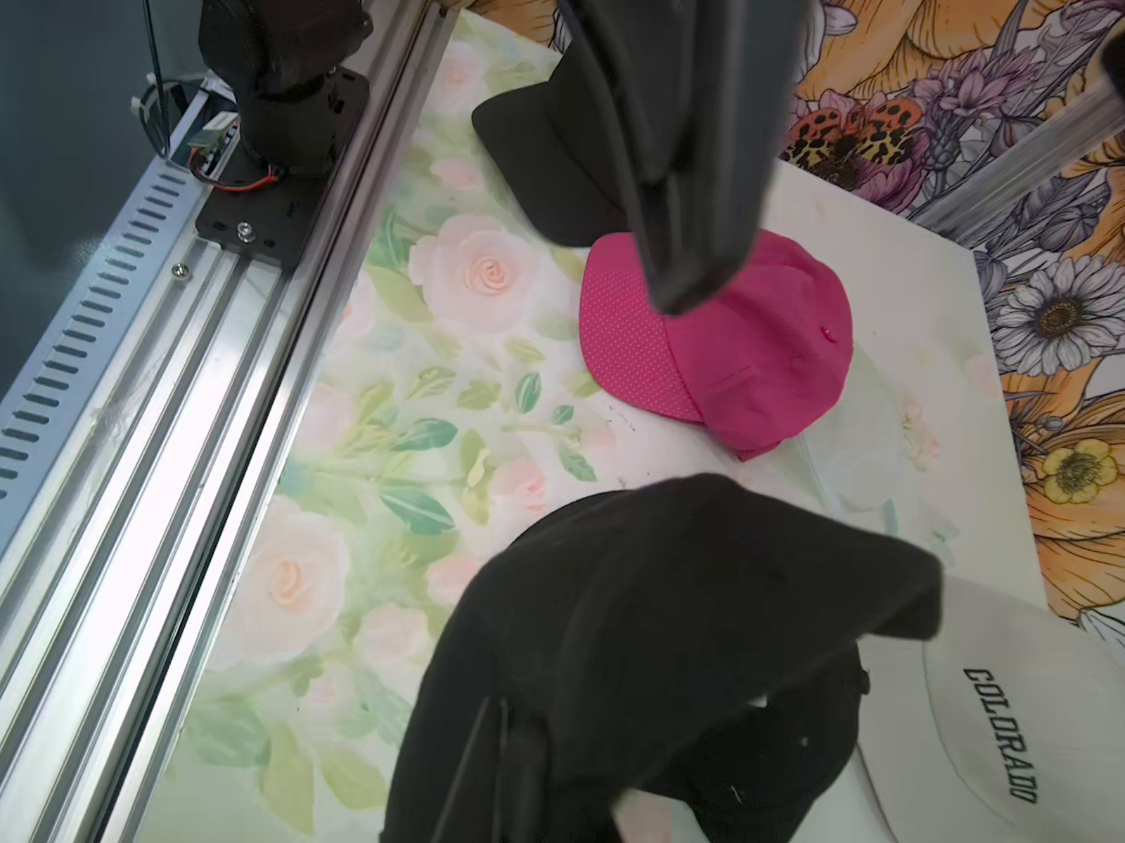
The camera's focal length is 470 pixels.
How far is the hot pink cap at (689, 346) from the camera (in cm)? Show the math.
True size ≈ 22.0 cm
Opposite edges: (581, 347), (852, 345)
Size in pixels = sqrt((852 - 581)^2 + (347 - 345)^2) = 271 px
Depth = focal length * true size / size in pixels = 470 * 22.0 / 271 = 38.2 cm
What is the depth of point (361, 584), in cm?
30.1
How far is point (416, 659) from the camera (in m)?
0.296
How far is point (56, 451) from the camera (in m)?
0.279
